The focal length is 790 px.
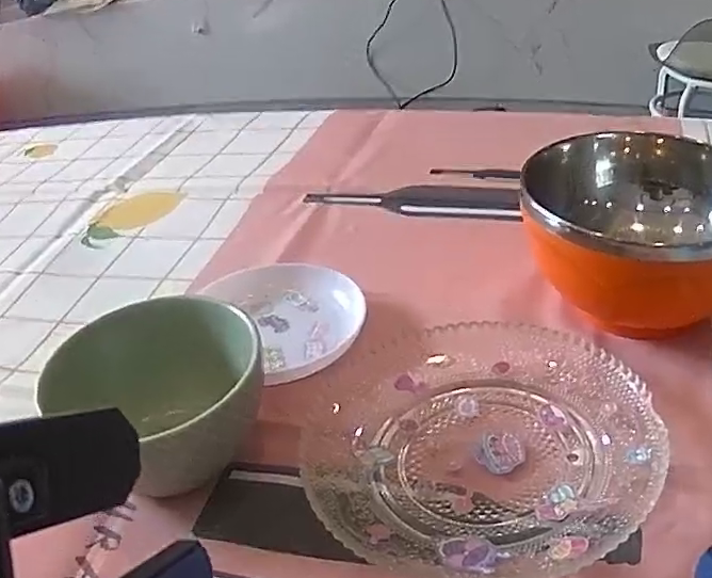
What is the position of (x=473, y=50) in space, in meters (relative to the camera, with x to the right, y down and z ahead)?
(0.258, -0.548, 1.762)

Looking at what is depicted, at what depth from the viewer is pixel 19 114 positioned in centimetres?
214.4

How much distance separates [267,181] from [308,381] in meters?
0.233

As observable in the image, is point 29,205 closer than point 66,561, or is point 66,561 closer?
point 66,561

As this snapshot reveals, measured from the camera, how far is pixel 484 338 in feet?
1.210

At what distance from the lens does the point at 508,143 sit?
0.593m

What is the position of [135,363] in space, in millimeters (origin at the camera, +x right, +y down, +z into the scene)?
(-101, 32, 356)

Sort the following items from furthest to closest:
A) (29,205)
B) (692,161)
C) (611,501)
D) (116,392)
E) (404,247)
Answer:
(29,205) > (404,247) > (692,161) > (116,392) > (611,501)

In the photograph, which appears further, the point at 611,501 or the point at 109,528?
the point at 109,528

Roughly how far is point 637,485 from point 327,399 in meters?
0.144

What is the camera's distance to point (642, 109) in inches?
67.37

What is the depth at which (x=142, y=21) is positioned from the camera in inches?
76.09

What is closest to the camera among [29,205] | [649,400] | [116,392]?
[649,400]

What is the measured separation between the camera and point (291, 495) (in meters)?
0.321

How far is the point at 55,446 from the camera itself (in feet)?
0.398

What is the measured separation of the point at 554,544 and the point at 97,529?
0.188 m

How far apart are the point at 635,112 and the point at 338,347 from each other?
1.538 meters

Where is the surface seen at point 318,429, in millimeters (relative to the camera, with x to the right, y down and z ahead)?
(-17, 60, 342)

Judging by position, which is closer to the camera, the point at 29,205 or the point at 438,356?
the point at 438,356

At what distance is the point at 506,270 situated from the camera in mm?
445

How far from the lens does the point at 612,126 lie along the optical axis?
2.044 feet

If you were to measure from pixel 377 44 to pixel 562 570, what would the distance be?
1.701 meters

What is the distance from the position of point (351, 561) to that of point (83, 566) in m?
0.111
